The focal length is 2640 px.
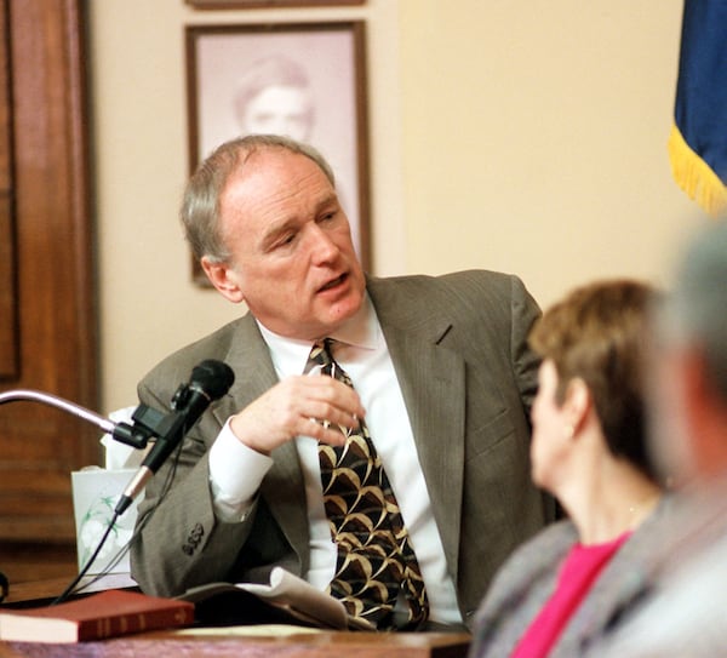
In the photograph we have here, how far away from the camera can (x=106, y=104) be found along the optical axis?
30.1ft

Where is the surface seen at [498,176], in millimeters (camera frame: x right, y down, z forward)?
(439, -496, 8594)

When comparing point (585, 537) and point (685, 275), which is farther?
point (585, 537)

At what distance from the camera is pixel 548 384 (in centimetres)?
347

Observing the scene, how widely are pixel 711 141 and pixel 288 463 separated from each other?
2.06 m

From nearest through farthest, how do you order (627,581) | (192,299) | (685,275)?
(685,275) < (627,581) < (192,299)

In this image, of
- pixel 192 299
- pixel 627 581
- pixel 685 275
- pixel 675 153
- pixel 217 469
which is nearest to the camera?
pixel 685 275

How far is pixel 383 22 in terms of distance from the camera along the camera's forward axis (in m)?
8.86

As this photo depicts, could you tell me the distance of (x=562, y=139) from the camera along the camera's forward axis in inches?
336

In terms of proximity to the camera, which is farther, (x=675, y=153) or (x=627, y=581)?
(x=675, y=153)

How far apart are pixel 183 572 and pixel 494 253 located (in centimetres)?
331

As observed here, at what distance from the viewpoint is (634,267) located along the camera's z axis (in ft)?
27.6

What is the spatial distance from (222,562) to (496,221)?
3.26 metres

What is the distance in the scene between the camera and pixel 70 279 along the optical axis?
29.9ft

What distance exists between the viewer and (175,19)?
29.7 feet

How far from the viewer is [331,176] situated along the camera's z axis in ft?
20.3

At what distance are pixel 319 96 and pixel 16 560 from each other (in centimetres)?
196

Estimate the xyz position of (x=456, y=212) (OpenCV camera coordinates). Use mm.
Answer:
(303, -380, 8641)

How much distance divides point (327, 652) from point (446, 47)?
491 centimetres

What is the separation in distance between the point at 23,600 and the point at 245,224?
1.04m

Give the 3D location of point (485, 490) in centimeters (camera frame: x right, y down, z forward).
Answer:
(26, 35, 571)

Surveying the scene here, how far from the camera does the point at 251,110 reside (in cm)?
901

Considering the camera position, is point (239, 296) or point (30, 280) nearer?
point (239, 296)
